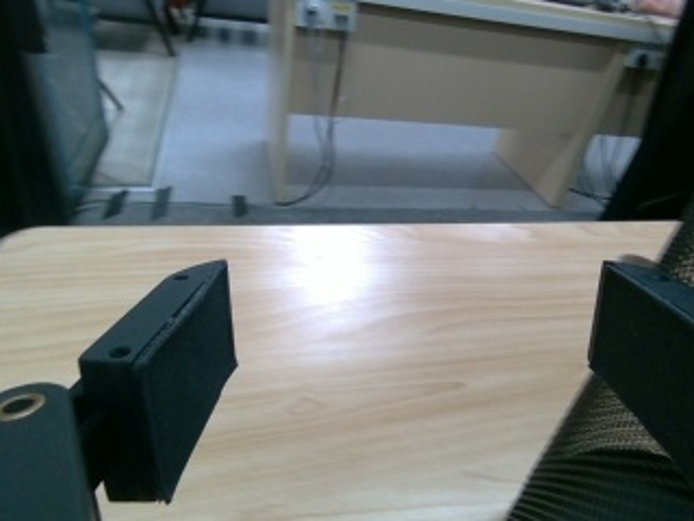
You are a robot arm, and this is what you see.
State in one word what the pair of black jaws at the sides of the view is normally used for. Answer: Gripping
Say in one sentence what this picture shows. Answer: Two black gripper jaws are held open over a bare, light wood-grain tabletop, with another desk and some cables in the background.
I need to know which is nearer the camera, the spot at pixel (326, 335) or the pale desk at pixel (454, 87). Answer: the spot at pixel (326, 335)
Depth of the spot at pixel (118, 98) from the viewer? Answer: 7.4 feet
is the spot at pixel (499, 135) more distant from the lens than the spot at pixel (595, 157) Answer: yes
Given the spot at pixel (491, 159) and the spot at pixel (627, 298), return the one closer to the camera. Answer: the spot at pixel (627, 298)
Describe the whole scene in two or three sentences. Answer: A light wood-grain table with a bright reflection on its surface fills the middle of the view, with a black gripper jaw on each side and a dark mesh-like covering at the right. Behind it, a pale desk with sockets and hanging cables stands on a grey floor. A glass panel can be seen at the upper left.
